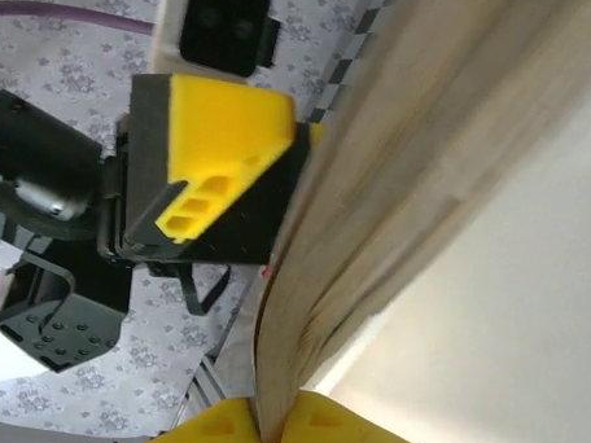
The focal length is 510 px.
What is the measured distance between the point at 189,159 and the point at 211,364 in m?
0.732

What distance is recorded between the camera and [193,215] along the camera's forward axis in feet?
0.475

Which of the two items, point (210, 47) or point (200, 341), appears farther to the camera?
point (200, 341)

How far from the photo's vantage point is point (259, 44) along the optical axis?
0.204 metres

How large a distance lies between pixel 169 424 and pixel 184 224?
0.793m

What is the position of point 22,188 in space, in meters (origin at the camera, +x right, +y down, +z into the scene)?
(-0.123, -0.015, 0.219)

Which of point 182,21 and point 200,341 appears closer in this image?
point 182,21

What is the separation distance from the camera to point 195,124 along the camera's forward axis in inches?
5.30

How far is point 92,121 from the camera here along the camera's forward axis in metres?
0.703

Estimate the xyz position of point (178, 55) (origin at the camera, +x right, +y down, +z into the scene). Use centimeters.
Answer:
(-4.5, -6.3, 19.1)

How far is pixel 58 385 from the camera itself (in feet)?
2.454

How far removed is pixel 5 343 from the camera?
0.264m

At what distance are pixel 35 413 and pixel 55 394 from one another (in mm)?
40

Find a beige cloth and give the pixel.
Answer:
[468,156]

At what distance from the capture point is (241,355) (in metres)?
0.739

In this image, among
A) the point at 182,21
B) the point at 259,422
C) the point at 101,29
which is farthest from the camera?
the point at 101,29

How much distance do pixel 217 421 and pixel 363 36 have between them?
730 mm

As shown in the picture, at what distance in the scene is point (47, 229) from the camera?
0.225 metres
